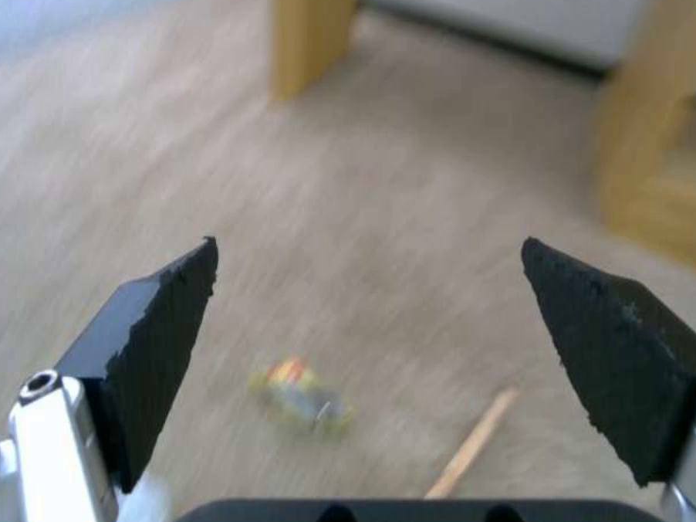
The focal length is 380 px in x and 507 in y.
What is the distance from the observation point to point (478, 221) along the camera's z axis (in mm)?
554

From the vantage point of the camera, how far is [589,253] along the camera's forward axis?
53.6 cm

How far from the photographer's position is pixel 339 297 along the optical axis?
44.8 centimetres

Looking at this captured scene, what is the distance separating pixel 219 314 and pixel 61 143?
39.7cm

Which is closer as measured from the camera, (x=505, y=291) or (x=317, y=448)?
(x=317, y=448)

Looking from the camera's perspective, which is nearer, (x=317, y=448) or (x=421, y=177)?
(x=317, y=448)

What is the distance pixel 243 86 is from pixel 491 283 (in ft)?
1.762

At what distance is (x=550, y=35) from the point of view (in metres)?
1.033

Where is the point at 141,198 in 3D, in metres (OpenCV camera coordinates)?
(-0.290, -0.067, 0.518)

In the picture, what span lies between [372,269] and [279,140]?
0.264 meters

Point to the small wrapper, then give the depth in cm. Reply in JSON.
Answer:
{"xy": [302, 389], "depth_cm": 37.8}

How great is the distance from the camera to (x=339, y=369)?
15.50 inches

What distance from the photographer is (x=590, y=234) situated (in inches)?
22.05

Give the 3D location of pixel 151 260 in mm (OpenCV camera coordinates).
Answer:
(-243, -1, 456)

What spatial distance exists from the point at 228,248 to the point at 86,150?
297 millimetres

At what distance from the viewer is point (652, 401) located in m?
0.077

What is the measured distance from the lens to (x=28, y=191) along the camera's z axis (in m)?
0.507
